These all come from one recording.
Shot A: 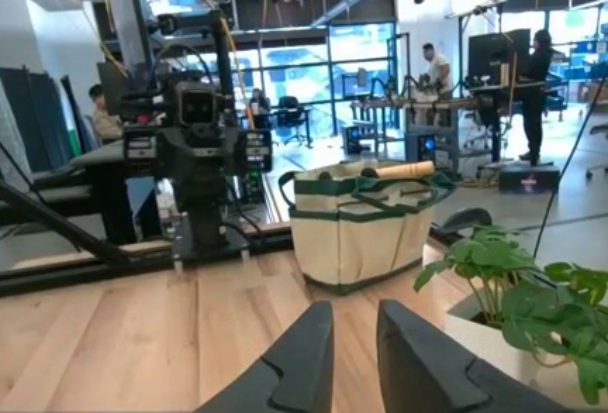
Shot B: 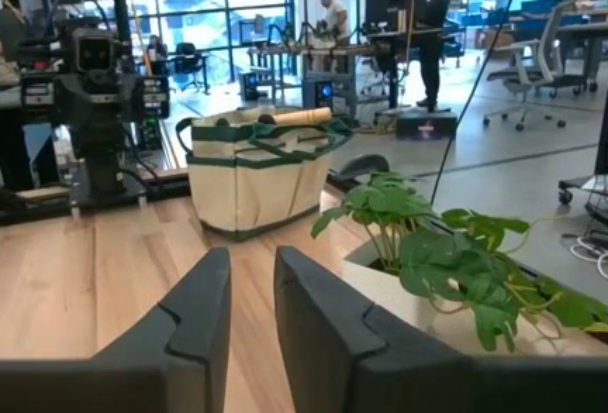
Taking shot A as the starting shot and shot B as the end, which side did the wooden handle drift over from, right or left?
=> Right.
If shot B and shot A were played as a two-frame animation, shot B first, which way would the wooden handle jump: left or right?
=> Right.
